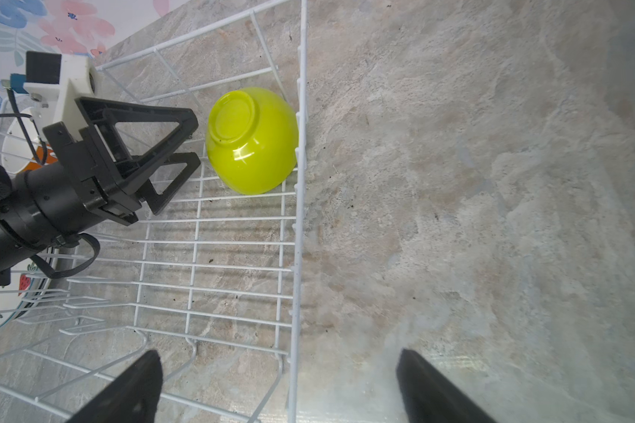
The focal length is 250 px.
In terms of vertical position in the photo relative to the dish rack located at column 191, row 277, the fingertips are further down.
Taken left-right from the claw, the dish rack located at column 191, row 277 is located 4.4 in left.
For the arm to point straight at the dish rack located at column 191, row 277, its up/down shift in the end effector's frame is 4.7 in down.
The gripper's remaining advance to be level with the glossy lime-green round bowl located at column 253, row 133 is 7.2 in.
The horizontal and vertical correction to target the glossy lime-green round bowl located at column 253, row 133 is 0.9 in left and 2.0 in up.
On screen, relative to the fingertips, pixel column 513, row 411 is lower.
